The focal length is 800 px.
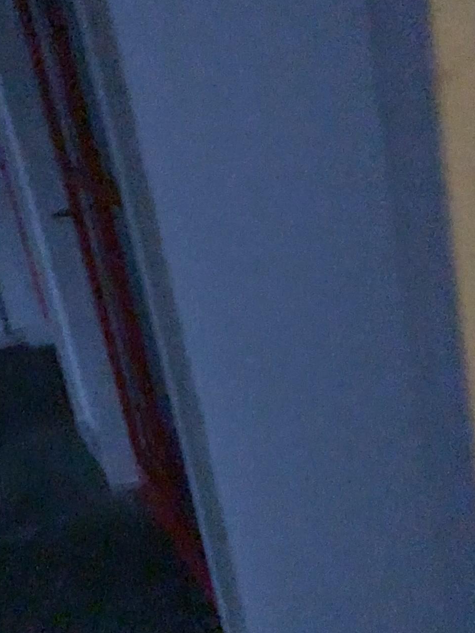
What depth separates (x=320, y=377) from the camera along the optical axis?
0.83 metres

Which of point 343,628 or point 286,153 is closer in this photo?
point 286,153

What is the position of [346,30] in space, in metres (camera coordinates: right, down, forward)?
(0.08, -0.21, 0.58)

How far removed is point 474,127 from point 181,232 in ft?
2.35

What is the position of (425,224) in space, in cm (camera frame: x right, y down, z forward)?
(12, -6, 49)

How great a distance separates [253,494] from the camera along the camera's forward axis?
3.99 ft

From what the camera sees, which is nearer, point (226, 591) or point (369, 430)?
point (369, 430)

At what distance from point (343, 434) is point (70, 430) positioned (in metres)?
2.62

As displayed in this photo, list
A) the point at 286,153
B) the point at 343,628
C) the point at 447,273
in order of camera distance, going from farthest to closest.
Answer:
the point at 343,628 → the point at 286,153 → the point at 447,273

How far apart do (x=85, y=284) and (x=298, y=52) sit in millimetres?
1842

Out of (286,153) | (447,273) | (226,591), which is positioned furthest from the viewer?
(226,591)

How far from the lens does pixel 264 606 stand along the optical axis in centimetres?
135

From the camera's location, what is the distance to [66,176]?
2235mm

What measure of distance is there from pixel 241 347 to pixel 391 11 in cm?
62

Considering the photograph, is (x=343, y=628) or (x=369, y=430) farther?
(x=343, y=628)

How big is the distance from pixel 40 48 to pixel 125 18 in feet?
3.40

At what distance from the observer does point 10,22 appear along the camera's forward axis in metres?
2.21

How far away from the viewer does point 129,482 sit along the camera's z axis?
108 inches

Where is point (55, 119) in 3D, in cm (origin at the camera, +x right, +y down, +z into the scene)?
(-49, -53, 213)

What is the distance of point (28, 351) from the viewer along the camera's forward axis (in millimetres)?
4306

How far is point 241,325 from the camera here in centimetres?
102

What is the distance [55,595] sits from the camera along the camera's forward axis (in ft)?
7.46

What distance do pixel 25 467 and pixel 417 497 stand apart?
8.40 ft
